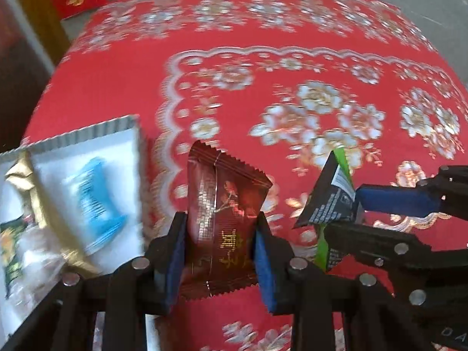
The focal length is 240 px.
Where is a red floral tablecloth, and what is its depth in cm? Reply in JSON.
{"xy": [298, 78], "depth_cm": 27.2}
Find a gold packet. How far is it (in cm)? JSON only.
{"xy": [38, 197], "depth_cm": 16.7}
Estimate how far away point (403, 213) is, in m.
0.108
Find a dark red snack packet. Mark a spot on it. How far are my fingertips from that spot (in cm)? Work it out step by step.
Where the fingertips would meet: at (217, 219), depth ≈ 13.1 cm
Dark red snack packet: at (222, 201), depth ≈ 10.2 cm
Forward = object depth − fingertip depth = 10.2 − 13.1 = -2.9 cm
Right of the fingertips ≈ 0.2 cm
Down from the fingertips ≈ -1.6 cm
Straight-line distance = √(forward² + right² + down²) = √((-2.9)² + 0.2² + (-1.6)²) = 3.3 cm
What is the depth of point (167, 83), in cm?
27.6
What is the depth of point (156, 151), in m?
0.229
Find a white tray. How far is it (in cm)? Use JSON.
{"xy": [77, 139], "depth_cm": 20.9}
